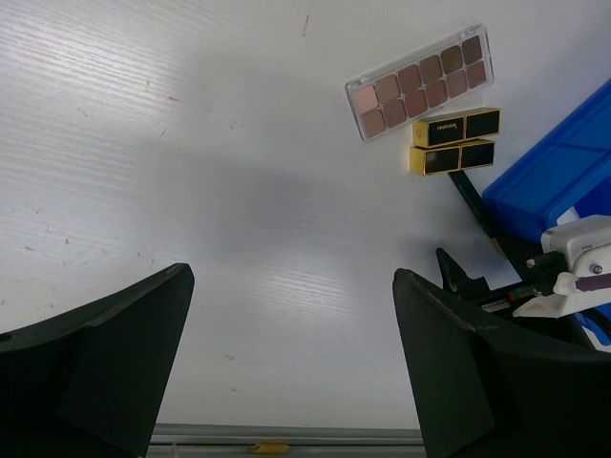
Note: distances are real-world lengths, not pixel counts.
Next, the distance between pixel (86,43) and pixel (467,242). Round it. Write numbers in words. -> fifteen inches
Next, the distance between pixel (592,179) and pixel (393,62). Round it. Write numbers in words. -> seven inches
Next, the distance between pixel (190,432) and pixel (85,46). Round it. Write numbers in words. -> fourteen inches
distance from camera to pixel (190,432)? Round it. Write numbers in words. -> fifteen inches
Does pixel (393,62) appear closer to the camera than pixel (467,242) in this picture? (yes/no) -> yes
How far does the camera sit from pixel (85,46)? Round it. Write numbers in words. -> ten inches
